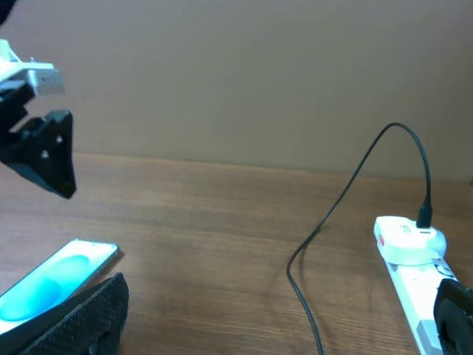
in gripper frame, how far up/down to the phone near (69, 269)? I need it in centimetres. Down: 16.7 cm.
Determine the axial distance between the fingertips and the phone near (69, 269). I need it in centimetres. 20.2 cm.
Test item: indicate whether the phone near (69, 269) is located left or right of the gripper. Left.
